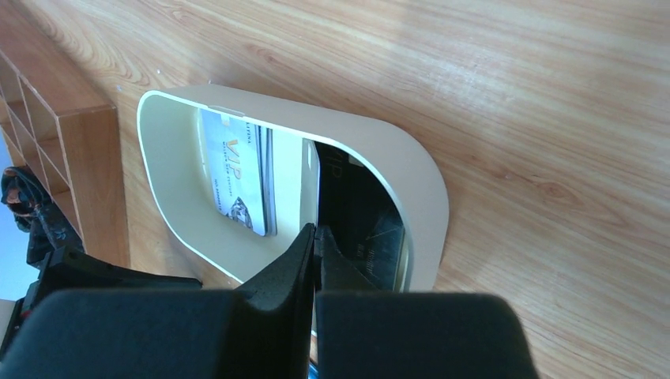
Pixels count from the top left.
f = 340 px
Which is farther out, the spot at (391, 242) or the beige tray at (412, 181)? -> The spot at (391, 242) is deeper.
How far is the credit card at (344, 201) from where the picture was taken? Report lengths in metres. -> Roughly 0.166 m.
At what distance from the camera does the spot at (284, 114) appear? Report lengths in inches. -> 5.7 in.
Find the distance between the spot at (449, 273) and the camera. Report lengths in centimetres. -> Roughly 15.7 cm.
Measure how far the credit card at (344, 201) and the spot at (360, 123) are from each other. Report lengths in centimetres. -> Around 4.2 cm.
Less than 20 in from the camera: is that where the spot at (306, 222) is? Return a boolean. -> True
